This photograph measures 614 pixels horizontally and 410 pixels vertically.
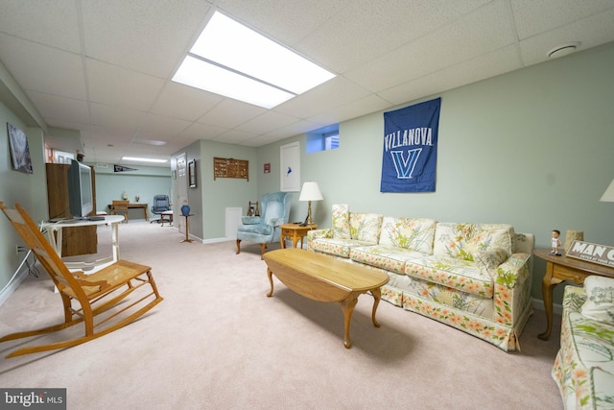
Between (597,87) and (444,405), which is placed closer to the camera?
(444,405)

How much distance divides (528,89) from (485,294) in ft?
6.11

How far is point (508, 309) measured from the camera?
1509 millimetres

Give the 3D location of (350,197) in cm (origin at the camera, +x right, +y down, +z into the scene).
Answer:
(68, -12, 357)

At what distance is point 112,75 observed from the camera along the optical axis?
7.05ft

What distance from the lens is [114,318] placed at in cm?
186

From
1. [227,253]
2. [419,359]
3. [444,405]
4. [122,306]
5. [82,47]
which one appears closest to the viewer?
[444,405]

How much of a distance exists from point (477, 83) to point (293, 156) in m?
3.02

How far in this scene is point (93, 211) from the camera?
12.9 ft

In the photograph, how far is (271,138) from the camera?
4.71 m

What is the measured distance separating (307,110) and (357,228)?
1.74 metres

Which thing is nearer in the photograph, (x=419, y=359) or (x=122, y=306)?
(x=419, y=359)

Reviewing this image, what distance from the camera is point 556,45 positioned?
5.67 feet

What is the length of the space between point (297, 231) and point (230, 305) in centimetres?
165

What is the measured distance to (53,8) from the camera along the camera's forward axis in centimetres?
138

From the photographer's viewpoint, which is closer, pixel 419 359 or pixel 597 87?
pixel 419 359

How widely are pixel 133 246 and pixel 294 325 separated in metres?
4.35

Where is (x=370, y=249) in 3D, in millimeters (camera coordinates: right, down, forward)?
(695, 480, 2482)

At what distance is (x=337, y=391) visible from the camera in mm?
1192

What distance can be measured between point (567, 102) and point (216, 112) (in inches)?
145

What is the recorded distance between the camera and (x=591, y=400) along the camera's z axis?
78 cm

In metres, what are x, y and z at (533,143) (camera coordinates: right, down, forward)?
(2.03, -0.55, 2.04)

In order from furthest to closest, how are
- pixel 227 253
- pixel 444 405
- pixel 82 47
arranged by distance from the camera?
1. pixel 227 253
2. pixel 82 47
3. pixel 444 405
